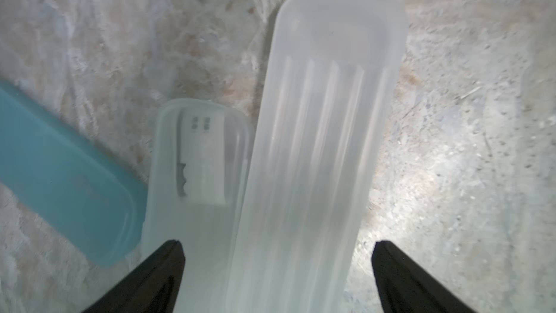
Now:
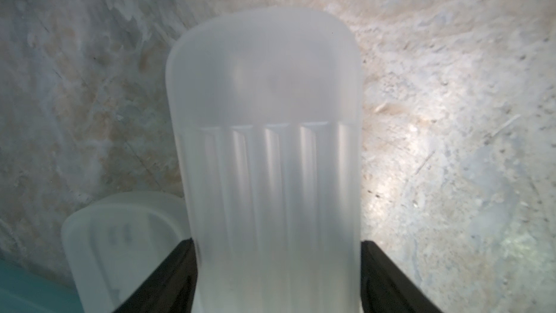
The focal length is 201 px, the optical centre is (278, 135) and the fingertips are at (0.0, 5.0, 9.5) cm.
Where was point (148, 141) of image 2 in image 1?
[216, 60]
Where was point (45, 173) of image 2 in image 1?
[134, 71]
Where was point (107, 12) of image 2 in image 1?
out of view
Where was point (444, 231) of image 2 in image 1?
[418, 167]
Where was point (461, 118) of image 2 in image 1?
[440, 82]
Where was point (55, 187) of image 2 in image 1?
[137, 83]
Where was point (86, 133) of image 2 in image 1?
[174, 47]
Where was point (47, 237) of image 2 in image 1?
[117, 121]
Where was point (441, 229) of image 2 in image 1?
[415, 165]
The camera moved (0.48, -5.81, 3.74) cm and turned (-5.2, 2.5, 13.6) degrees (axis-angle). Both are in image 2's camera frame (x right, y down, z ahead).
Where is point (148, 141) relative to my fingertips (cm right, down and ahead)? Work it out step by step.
Match in image 1: (216, 60)
Lens distortion: small, but non-square pixels can throw off triangulation
Depth by eye ≈ 11.1 cm
Right of the camera = (x - centre x) · depth / focal length = (148 - 278) · 11.1 / 201 = -7.2 cm
Down from the camera = (y - centre y) · depth / focal length = (141 - 135) · 11.1 / 201 = 0.3 cm
From the fingertips = (right, down, depth) - fingertips = (-7.2, 0.3, 11.1) - (0.0, 5.0, 9.5) = (-7.2, -4.7, 1.6) cm
Between the fingers? no
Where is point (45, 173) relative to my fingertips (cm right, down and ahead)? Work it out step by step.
Match in image 1: (134, 71)
Lens distortion: small, but non-square pixels can throw off triangulation
Depth by eye ≈ 12.4 cm
Right of the camera ≈ -14.5 cm
Down from the camera ≈ 2.2 cm
From the fingertips = (right, down, depth) - fingertips = (-14.5, 2.2, 12.4) - (0.0, 5.0, 9.5) = (-14.5, -2.8, 2.9) cm
Between the fingers? no
